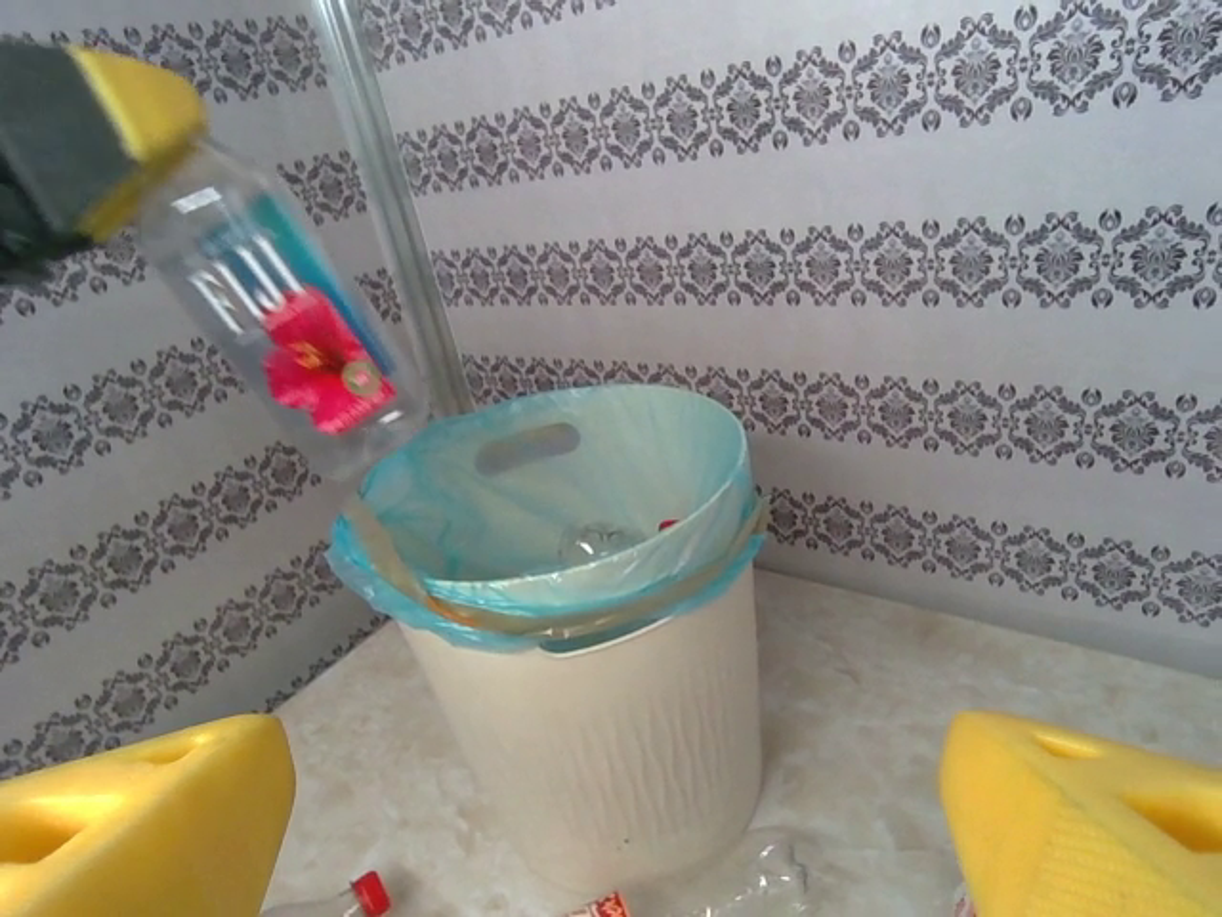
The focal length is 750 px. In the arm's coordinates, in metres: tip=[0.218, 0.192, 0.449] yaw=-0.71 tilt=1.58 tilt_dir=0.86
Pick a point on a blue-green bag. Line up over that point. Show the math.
Blue-green bag: pixel (556, 575)
Going straight down, the gripper lands: below the image
Gap right in the image ~ -0.055 m
Gap up in the image ~ 0.252 m
Image right, in the arm's axes = (cos(yaw), sin(yaw)) = (cos(-0.71), sin(-0.71)) = (0.758, -0.652)
Image up, in the arm's axes = (-sin(yaw), cos(yaw)) = (0.652, 0.758)
Move = gap right * image right + gap up * image up = -0.055 * (0.758, -0.652) + 0.252 * (0.652, 0.758) = (0.123, 0.227) m
Goal = tip + move = (0.218, 0.192) + (0.123, 0.227) = (0.341, 0.419) m
Distance to move = sqrt(0.123**2 + 0.227**2) = 0.258 m
Already lined up (within 0.02 m)? 0.258 >= 0.02, so no
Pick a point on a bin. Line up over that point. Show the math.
Bin: pixel (631, 747)
Going straight down, the gripper lands: below the image
Gap right in the image ~ -0.042 m
Gap up in the image ~ 0.268 m
Image right, in the arm's axes = (cos(yaw), sin(yaw)) = (cos(-0.71), sin(-0.71)) = (0.758, -0.652)
Image up, in the arm's axes = (-sin(yaw), cos(yaw)) = (0.652, 0.758)
Move = gap right * image right + gap up * image up = -0.042 * (0.758, -0.652) + 0.268 * (0.652, 0.758) = (0.143, 0.231) m
Goal = tip + move = (0.218, 0.192) + (0.143, 0.231) = (0.361, 0.423) m
Distance to move = sqrt(0.143**2 + 0.231**2) = 0.272 m
Already lined up (within 0.02 m)? 0.272 >= 0.02, so no
